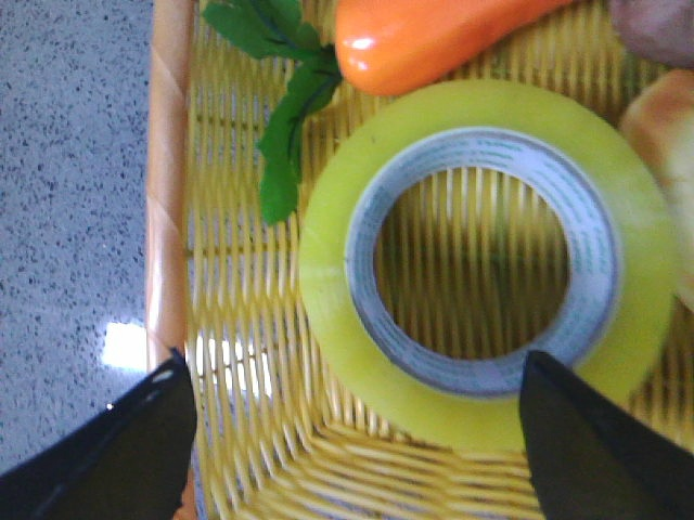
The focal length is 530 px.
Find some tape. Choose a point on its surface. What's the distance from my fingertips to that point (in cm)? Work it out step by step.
Where the fingertips would meet: pixel (354, 392), depth ≈ 11.7 cm
Tape: pixel (526, 132), depth ≈ 16.6 cm
Ahead = object depth - fingertip depth = 16.6 - 11.7 = 4.9 cm
Right of the fingertips ≈ 5.4 cm
Down from the fingertips ≈ -6.8 cm
Distance = √(ahead² + right² + down²) = √(4.9² + 5.4² + (-6.8)²) = 10.0 cm
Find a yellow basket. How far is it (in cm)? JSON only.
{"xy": [290, 446], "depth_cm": 20.1}
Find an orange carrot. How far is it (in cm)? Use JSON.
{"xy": [396, 46], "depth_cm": 19.2}
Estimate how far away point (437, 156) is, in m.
0.18
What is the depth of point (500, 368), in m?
0.17
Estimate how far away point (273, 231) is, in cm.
21.2
